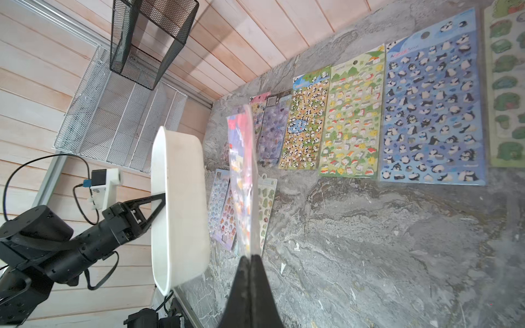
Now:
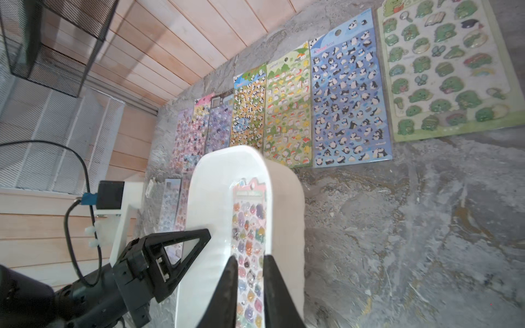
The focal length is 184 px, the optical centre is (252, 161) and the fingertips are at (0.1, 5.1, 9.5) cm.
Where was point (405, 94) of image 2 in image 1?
[513, 112]
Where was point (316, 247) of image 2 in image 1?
[373, 262]
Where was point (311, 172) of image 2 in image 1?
[374, 184]
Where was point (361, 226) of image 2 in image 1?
[433, 252]
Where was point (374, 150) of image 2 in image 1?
[460, 172]
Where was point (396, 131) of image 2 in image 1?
[495, 154]
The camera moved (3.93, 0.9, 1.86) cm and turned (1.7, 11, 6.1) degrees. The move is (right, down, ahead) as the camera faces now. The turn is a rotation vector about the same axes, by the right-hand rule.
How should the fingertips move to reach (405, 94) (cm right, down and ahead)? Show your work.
In image 1: (513, 112)
Lens distortion: small
Corrected for the turn = (513, 112) rotated by (-1.7, -11, -6.1) degrees = (423, 107)
Parallax in x = 423 - 405 = 18 px
Pixels from centre = 423 - 252 = 171 px
Depth = (focal length * move right - pixels from centre * move ahead) / parallax = (184 * 3.93 - 171 * 1.86) / 18 = (723.12 - 318.06) / 18 = 405.06 / 18 = 22.5 cm
Right of the camera ~ 18.9 cm
Down from the camera ~ -7.7 cm
From the fingertips = (right, down, depth) - fingertips = (18.9, -7.7, 22.5) - (0.1, 5.1, 9.5) = (18.8, -12.8, 13.0) cm
If I closed now, would that point be between the fingertips? no
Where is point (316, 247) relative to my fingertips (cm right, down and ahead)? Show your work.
In image 1: (373, 262)
Lens distortion: small
Corrected for the turn = (373, 262) rotated by (-1.7, -11, -6.1) degrees = (338, 248)
Parallax in x = 338 - 316 = 22 px
Pixels from centre = 338 - 252 = 86 px
Depth = (focal length * move right - pixels from centre * move ahead) / parallax = (184 * 3.93 - 86 * 1.86) / 22 = (723.12 - 159.96) / 22 = 563.16 / 22 = 25.6 cm
Right of the camera ~ 9.0 cm
Down from the camera ~ 11.1 cm
From the fingertips = (right, down, depth) - fingertips = (9.0, 11.1, 25.6) - (0.1, 5.1, 9.5) = (8.9, 6.0, 16.1) cm
If I closed now, would that point be between the fingertips? no
